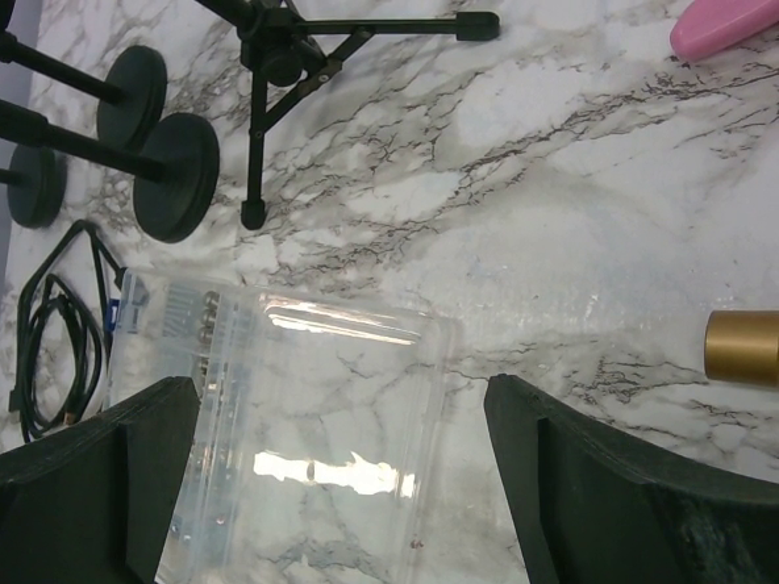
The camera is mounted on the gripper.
Input: Is the tripod @ (280, 49) to your left, gripper-wise?
[A] No
[B] Yes
Output: [B]
Input: How much does the wrist need to advance for the fingertips to be even with the tripod @ (280, 49)?
[A] 40 inches
[B] 14 inches
[C] 24 inches
[D] 8 inches
Output: [D]
